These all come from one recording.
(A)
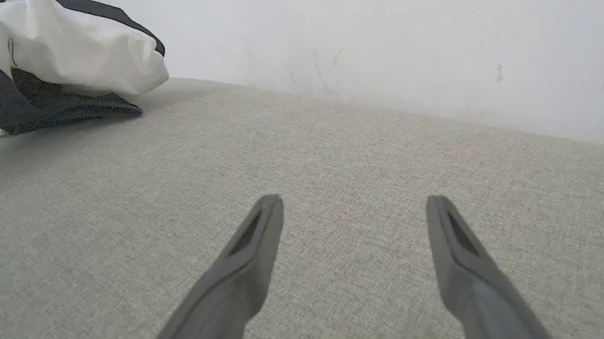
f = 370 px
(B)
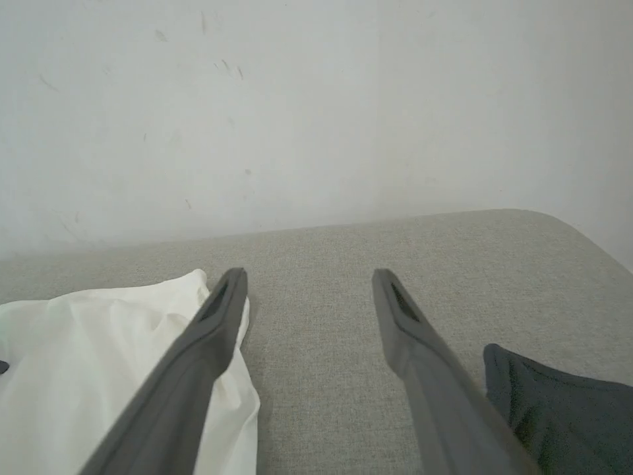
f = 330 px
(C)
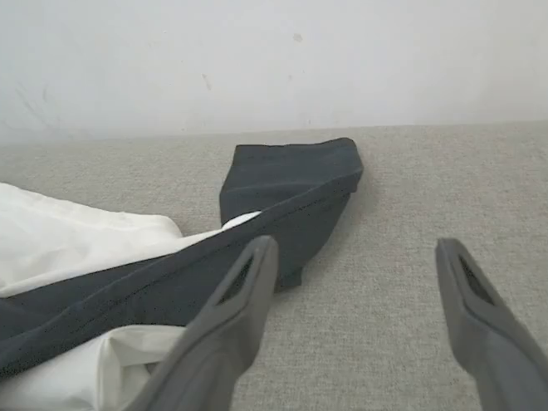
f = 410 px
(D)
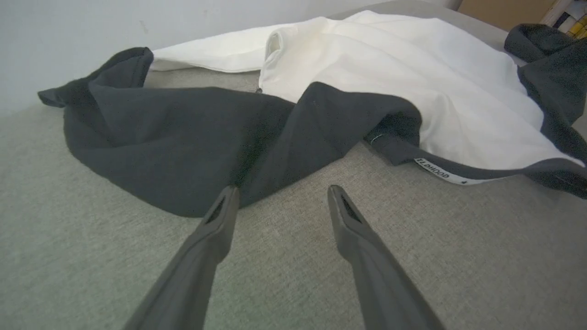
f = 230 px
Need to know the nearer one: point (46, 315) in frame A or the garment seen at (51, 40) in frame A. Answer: point (46, 315) in frame A
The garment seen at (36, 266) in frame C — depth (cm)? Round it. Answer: 28
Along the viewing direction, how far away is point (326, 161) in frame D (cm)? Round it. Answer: 17
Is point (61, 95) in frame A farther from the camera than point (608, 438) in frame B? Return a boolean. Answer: True
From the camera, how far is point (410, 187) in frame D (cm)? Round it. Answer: 16
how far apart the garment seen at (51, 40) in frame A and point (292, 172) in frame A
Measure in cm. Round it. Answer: 26
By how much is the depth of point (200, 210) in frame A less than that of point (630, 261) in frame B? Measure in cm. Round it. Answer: 44
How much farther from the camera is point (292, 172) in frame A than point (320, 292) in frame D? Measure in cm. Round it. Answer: 13
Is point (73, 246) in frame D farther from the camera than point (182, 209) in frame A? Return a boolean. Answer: False
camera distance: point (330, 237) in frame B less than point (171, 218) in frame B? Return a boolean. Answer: True
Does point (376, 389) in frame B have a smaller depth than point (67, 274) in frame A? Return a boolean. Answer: False
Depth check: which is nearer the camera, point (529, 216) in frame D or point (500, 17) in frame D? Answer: point (529, 216) in frame D
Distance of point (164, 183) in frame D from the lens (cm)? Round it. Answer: 15
